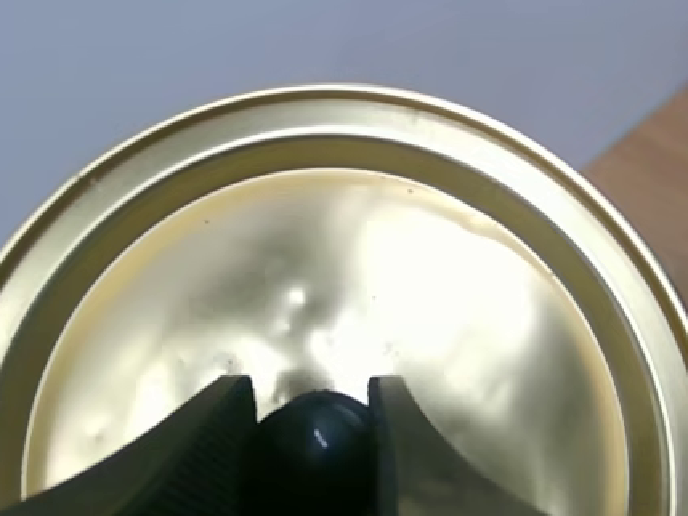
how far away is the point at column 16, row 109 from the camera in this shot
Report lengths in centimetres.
26.9 cm or so.
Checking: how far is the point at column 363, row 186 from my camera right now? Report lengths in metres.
The camera is 0.159 m from the point at column 363, row 186.
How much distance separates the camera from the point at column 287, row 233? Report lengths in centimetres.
Around 15.8 cm.
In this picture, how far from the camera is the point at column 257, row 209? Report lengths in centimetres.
16.1 cm or so.
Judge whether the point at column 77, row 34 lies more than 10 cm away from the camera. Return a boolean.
true
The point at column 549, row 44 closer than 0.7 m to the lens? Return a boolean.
true
